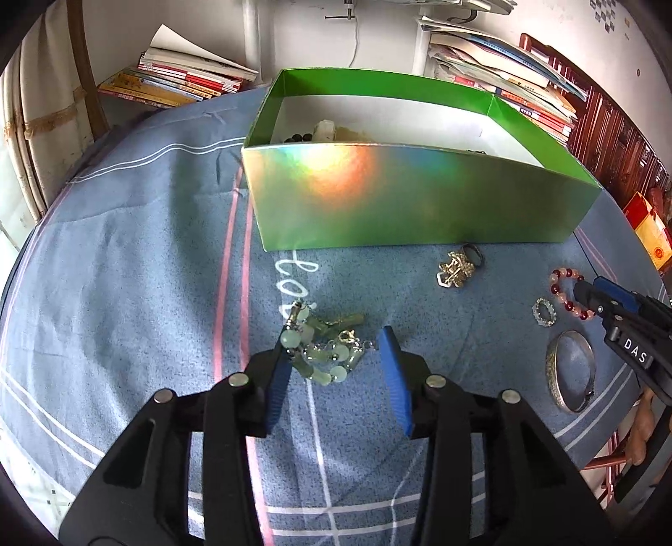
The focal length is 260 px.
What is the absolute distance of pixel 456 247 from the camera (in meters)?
0.170

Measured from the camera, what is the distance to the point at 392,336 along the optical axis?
0.110m

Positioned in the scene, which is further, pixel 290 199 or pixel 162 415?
pixel 290 199

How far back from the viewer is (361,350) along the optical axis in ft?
0.407

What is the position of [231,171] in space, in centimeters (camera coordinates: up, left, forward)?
(8.9, 9.8, 21.6)

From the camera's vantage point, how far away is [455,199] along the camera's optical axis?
13.3cm

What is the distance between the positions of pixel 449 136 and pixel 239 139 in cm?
25.9

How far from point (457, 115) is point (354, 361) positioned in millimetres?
323

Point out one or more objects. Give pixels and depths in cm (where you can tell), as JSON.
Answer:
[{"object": "box", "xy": [420, 201], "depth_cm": 13.4}, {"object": "jade bracelet", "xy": [323, 353]}]

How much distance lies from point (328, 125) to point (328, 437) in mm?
208

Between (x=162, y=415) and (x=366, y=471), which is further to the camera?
(x=366, y=471)

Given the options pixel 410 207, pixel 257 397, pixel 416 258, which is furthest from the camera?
pixel 416 258

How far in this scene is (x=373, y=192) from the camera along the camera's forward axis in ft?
0.415

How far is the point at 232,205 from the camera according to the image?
18.7 centimetres

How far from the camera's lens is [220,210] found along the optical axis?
0.602 ft

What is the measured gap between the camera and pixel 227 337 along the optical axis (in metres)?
0.126

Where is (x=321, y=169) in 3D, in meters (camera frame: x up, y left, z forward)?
(0.045, 0.007, 0.113)

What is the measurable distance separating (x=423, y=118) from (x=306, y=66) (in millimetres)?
365
